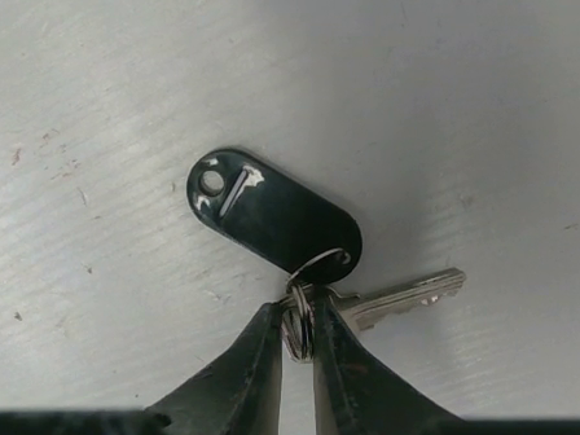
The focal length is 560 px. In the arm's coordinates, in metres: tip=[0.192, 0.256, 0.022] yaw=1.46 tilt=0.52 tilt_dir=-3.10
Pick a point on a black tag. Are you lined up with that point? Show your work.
Black tag: at (276, 212)
Where the gripper would land: (297, 310)
Error right in the image ≈ -0.005 m
Error up in the image ≈ 0.028 m
Image right, in the arm's axes = (cos(yaw), sin(yaw)) = (cos(1.46), sin(1.46)) = (0.111, 0.994)
Image up, in the arm's axes = (-sin(yaw), cos(yaw)) = (-0.994, 0.111)
Move = error right × image right + error up × image up = -0.005 × (0.111, 0.994) + 0.028 × (-0.994, 0.111) = (-0.028, -0.002) m
Target = tip + move = (0.192, 0.256) + (-0.028, -0.002) = (0.164, 0.254) m
Distance to move = √((-0.028)² + (-0.002)²) = 0.028 m
Lined up (within 0.02 m)? 0.028 ≥ 0.02, so no
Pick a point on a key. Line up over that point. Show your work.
Key: at (399, 297)
Where the gripper would land: (297, 310)
Error right in the image ≈ 0.028 m
Error up in the image ≈ 0.004 m
Image right, in the arm's axes = (cos(yaw), sin(yaw)) = (cos(1.46), sin(1.46)) = (0.111, 0.994)
Image up, in the arm's axes = (-sin(yaw), cos(yaw)) = (-0.994, 0.111)
Move = error right × image right + error up × image up = 0.028 × (0.111, 0.994) + 0.004 × (-0.994, 0.111) = (-0.001, 0.028) m
Target = tip + move = (0.192, 0.256) + (-0.001, 0.028) = (0.191, 0.284) m
Distance to move = √((-0.001)² + 0.028²) = 0.028 m
Lined up before moving (within 0.02 m)? 0.028 ≥ 0.02, so no
